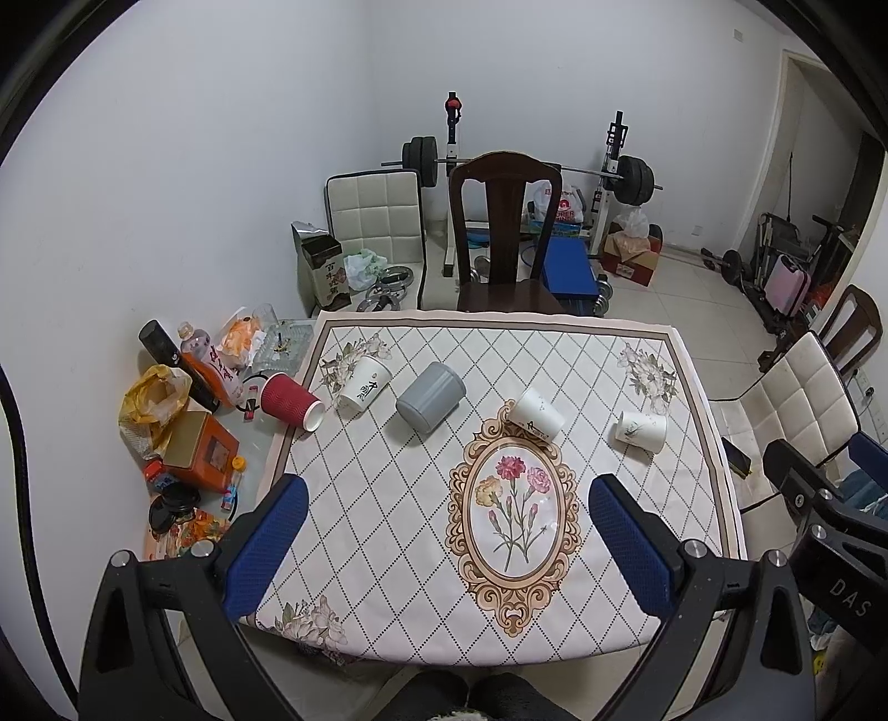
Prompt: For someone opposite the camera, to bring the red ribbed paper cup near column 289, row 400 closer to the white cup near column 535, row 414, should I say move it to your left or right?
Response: left

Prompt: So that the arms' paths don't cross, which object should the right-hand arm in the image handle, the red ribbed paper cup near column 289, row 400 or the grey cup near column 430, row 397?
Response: the grey cup

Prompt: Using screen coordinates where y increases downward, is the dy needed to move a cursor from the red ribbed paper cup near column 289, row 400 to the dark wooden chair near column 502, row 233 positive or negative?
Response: negative

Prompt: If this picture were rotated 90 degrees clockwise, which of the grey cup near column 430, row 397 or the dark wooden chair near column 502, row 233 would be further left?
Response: the grey cup

